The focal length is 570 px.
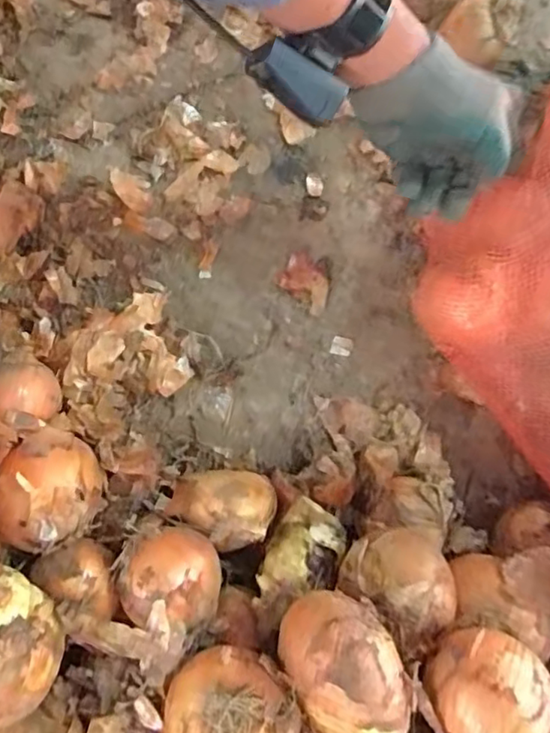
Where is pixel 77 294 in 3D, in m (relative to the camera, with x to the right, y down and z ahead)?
(-0.217, -0.080, 0.573)

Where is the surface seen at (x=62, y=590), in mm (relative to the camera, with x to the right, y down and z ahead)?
(-182, 183, 462)

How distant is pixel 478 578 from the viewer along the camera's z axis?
1.764 feet

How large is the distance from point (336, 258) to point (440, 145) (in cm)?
18.6

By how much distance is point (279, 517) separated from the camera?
52.6 cm

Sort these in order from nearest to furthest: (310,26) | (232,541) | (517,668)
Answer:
(310,26), (517,668), (232,541)

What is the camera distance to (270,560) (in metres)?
0.527

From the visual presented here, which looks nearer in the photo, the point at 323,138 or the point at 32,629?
the point at 32,629

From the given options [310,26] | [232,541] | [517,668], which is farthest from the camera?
[232,541]

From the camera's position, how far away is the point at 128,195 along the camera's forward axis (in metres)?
0.587

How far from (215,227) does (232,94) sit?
0.162 m

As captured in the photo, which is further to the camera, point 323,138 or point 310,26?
point 323,138

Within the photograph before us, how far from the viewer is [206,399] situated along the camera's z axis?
598 mm

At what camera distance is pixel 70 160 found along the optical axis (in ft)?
1.939

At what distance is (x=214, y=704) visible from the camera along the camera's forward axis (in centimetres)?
41.8

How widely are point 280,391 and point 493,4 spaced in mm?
462

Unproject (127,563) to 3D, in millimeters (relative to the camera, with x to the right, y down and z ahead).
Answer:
(-130, 160, 474)

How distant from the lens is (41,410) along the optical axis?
49.5cm

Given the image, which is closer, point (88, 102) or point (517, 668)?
point (517, 668)

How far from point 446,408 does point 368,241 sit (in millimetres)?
190

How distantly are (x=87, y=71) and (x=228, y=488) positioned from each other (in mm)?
486

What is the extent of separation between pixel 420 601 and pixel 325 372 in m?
0.231

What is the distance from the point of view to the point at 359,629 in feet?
1.423
